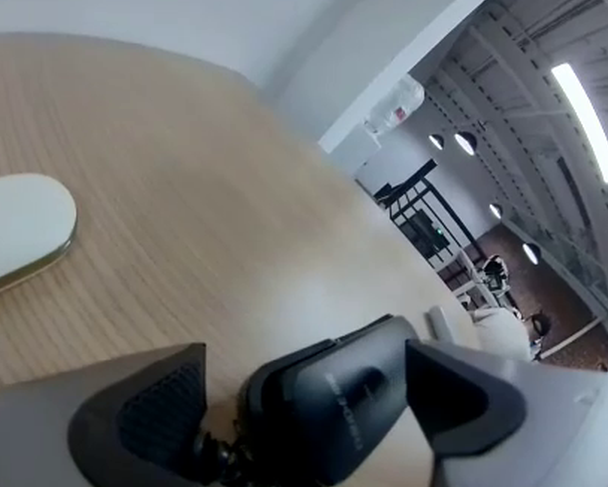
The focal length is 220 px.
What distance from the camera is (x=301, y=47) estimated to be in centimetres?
57.0

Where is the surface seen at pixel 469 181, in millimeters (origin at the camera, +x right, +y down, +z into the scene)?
(3141, -1161, 3638)

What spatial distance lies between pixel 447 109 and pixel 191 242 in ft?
15.502

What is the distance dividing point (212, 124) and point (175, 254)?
0.196 meters

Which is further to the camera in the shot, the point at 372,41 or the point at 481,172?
the point at 481,172

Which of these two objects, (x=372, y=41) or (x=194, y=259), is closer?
(x=194, y=259)

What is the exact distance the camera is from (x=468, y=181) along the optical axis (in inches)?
143.57

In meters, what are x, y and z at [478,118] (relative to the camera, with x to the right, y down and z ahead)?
(3.105, -2.196, 3.098)

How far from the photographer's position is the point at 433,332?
1.030 ft

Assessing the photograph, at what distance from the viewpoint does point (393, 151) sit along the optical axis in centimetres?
395.1

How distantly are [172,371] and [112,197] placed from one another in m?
0.109

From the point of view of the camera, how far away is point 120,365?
0.059m

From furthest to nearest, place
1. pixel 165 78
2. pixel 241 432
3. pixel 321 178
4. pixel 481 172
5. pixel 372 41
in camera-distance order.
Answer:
pixel 481 172
pixel 372 41
pixel 321 178
pixel 165 78
pixel 241 432

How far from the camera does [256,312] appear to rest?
0.451ft

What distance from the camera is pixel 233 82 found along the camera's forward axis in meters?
0.403

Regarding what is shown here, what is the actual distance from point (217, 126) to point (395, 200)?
3624 mm

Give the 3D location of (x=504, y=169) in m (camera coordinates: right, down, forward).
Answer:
(3.739, -1.361, 3.285)

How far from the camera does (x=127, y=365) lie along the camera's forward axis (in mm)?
60

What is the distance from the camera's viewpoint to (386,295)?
0.911 ft

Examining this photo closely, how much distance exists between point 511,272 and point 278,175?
5.123 meters

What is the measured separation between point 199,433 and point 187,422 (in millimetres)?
13

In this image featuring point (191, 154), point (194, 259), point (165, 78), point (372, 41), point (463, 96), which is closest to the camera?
point (194, 259)

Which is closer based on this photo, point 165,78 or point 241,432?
point 241,432
